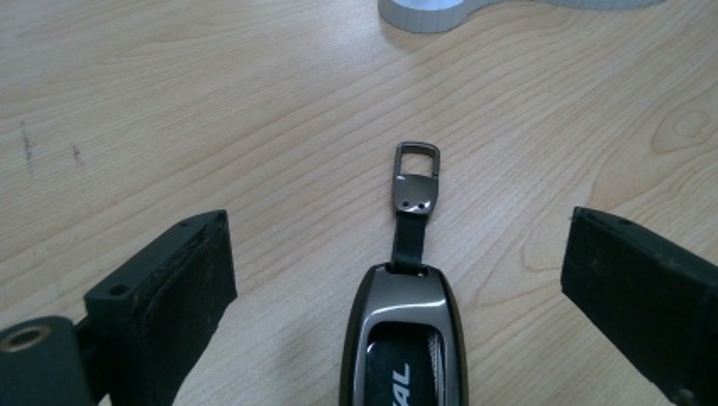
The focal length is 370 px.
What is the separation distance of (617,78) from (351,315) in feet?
0.662

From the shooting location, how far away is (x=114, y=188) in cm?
17.4

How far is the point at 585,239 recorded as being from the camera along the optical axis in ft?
0.293

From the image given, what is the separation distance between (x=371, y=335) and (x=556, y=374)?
69 mm

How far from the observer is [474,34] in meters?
0.228

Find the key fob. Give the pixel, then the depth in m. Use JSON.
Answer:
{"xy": [403, 337], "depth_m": 0.126}

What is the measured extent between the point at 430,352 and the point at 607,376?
2.62 inches

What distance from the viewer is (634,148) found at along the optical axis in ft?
0.600

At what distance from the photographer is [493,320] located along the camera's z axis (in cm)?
14.2

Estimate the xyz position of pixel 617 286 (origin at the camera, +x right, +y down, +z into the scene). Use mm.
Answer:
(57, 18, 80)

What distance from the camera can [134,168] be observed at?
180 millimetres

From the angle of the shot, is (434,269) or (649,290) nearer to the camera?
(649,290)

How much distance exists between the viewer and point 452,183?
174 millimetres

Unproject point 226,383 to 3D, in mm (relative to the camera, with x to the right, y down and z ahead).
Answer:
(-48, 65, 133)

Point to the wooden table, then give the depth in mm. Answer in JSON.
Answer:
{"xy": [212, 102], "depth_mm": 201}

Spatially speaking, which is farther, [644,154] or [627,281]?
[644,154]

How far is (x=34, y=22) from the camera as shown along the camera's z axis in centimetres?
23.7

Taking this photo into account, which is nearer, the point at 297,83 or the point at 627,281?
the point at 627,281
